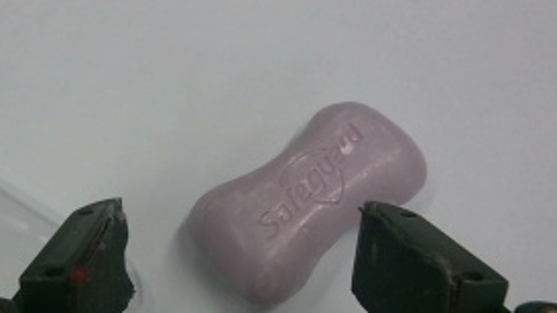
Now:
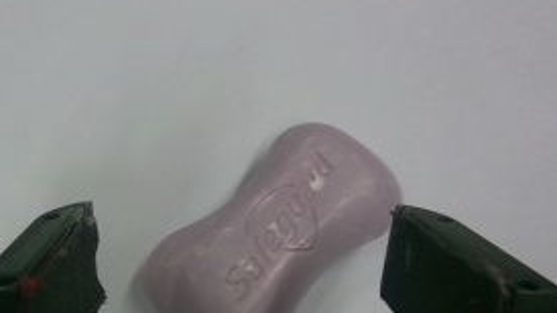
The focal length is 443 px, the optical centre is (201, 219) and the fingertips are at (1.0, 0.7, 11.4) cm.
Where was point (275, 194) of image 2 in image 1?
[309, 155]
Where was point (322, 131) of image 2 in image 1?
[356, 107]
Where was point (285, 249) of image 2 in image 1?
[314, 200]
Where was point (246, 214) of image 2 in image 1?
[282, 170]
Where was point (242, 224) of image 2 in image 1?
[277, 178]
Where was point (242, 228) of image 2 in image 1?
[277, 181]
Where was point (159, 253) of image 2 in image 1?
[204, 199]
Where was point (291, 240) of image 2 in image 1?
[320, 194]
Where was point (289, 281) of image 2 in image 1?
[316, 228]
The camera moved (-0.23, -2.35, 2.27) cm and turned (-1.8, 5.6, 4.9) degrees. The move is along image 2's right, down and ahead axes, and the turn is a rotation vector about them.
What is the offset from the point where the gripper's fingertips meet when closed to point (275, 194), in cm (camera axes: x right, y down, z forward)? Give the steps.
Match in image 1: (309, 155)
Lens distortion: small
Corrected for the turn = (309, 155) rotated by (1.8, -5.6, -4.9) degrees = (258, 135)
Disparity in y = 135 - 194 = -59 px
Pixels from centre = 135 - 219 = -84 px
Depth = (focal length * move down - pixels from centre * move ahead) / disparity = (443 * (-2.35) - (-84) * 2.27) / (-59) = (-1041.05 - (-190.68)) / (-59) = -850.37 / (-59) = 14.4 cm
Right of the camera = (x - centre x) * depth / focal length = (275 - 201) * 14.4 / 443 = 2.4 cm
Down from the camera = (y - centre y) * depth / focal length = (194 - 219) * 14.4 / 443 = -0.8 cm
Offset = (right, down, depth) - fingertips = (2.4, -0.8, 14.4) - (1.0, 0.7, 11.4) = (1.4, -1.5, 3.0) cm
Between the fingers? no
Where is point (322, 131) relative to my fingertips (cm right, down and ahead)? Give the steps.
Match in image 1: (356, 107)
Lens distortion: small
Corrected for the turn = (356, 107) rotated by (1.8, -5.6, -4.9) degrees = (300, 85)
Disparity in y = 85 - 131 = -46 px
Pixels from centre = 85 - 219 = -134 px
Depth = (focal length * move down - pixels from centre * move ahead) / disparity = (443 * (-2.35) - (-134) * 2.27) / (-46) = (-1041.05 - (-304.18)) / (-46) = -736.87 / (-46) = 16.0 cm
Right of the camera = (x - centre x) * depth / focal length = (322 - 201) * 16.0 / 443 = 4.4 cm
Down from the camera = (y - centre y) * depth / focal length = (131 - 219) * 16.0 / 443 = -3.2 cm
Offset = (right, down, depth) - fingertips = (4.4, -3.2, 16.0) - (1.0, 0.7, 11.4) = (3.4, -3.9, 4.6) cm
Between the fingers? no
